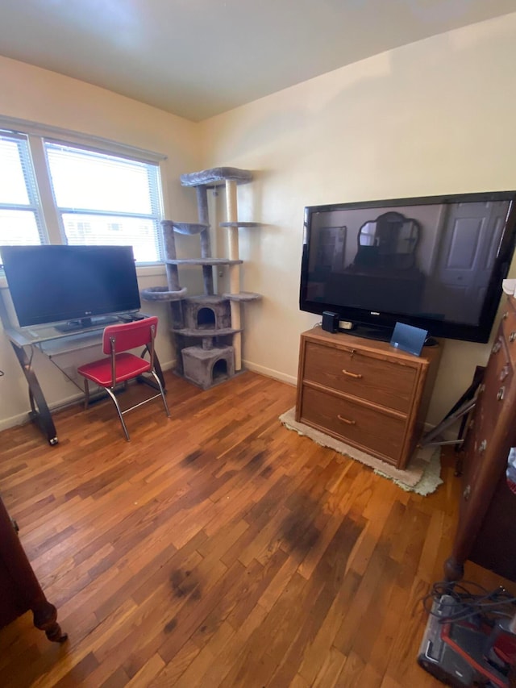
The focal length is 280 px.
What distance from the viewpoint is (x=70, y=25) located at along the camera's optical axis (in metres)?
1.52

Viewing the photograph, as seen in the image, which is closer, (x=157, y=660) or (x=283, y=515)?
(x=157, y=660)

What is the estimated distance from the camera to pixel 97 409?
2.40m

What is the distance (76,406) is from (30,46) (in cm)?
243

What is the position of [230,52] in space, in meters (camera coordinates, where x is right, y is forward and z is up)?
(-0.17, 1.75, 1.81)

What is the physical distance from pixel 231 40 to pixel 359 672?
2982mm

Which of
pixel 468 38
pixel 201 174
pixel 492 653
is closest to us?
pixel 492 653

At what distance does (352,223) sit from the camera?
1832 mm

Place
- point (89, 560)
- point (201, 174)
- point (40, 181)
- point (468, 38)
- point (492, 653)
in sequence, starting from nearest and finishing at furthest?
point (492, 653) → point (89, 560) → point (468, 38) → point (40, 181) → point (201, 174)

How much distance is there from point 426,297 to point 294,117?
1.74 metres

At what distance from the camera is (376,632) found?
1.03 meters

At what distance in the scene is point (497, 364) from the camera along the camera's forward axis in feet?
4.11

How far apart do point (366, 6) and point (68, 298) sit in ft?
8.10

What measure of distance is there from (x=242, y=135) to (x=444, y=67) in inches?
61.7

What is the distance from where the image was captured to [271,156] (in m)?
2.41

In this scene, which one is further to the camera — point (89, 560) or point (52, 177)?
point (52, 177)

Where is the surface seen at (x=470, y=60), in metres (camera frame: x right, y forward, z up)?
(1.14, 1.52, 1.52)

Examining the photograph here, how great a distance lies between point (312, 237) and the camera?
6.64 feet

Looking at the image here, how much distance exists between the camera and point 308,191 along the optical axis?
2277 millimetres

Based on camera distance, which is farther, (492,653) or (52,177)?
(52,177)

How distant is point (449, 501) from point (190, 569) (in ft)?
4.53

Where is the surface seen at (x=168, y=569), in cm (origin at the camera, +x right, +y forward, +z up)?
(-39, 123, -98)

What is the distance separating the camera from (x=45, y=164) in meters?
2.04
